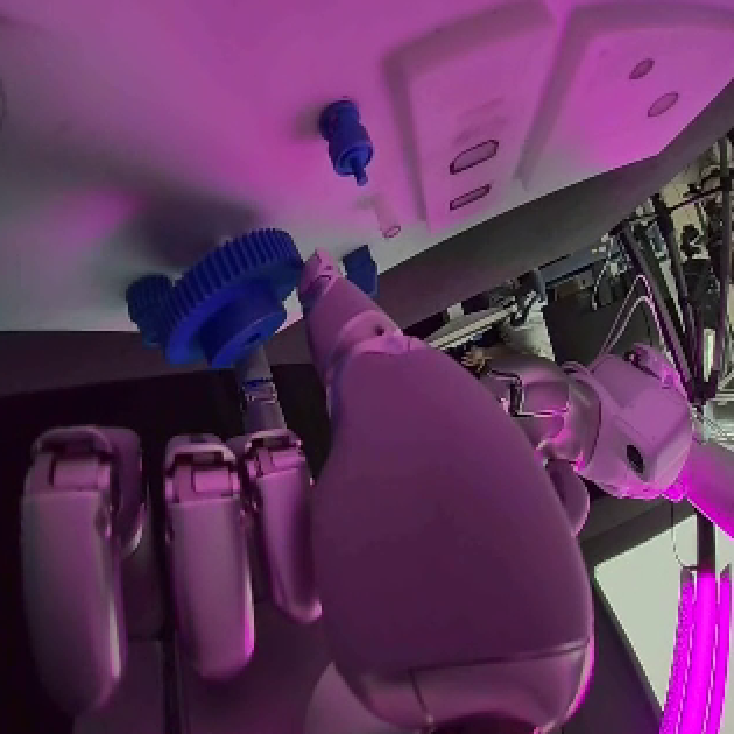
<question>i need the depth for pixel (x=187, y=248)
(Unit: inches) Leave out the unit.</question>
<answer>4.4</answer>
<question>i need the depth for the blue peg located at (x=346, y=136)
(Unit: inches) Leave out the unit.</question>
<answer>3.4</answer>
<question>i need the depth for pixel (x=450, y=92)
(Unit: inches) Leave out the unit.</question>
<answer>3.4</answer>
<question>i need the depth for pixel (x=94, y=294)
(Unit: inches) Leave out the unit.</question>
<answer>3.9</answer>
